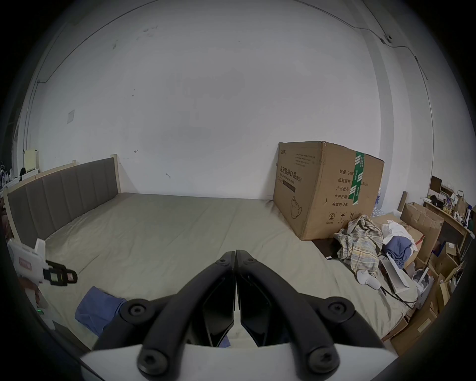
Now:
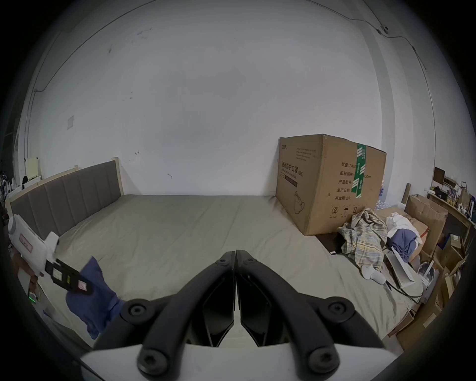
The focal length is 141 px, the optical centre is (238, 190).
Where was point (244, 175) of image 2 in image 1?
[242, 178]
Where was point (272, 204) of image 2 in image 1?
[270, 208]
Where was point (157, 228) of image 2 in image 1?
[154, 228]
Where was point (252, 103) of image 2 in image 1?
[254, 107]
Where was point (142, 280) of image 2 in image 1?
[139, 280]
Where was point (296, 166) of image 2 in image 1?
[294, 172]
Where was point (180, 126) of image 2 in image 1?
[181, 127]
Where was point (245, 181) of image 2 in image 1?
[243, 184]
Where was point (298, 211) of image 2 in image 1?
[295, 216]
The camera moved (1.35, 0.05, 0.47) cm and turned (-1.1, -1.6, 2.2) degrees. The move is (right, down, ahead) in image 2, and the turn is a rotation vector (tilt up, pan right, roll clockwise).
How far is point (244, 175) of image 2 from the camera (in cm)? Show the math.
In image 1: (242, 178)
Lens distortion: small
Without the rotation = (242, 178) rotated by (1.1, 1.6, -2.2) degrees = (245, 175)
Shift in x = 245 − 244 = 1 px, too small to triangulate
Depth ≈ 114.8 cm
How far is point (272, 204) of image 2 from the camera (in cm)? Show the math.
In image 1: (270, 208)
Lens distortion: small
Without the rotation = (270, 208) rotated by (1.1, 1.6, -2.2) degrees = (275, 204)
Shift in x = 275 − 272 = 3 px, too small to triangulate
Depth ≈ 101.0 cm
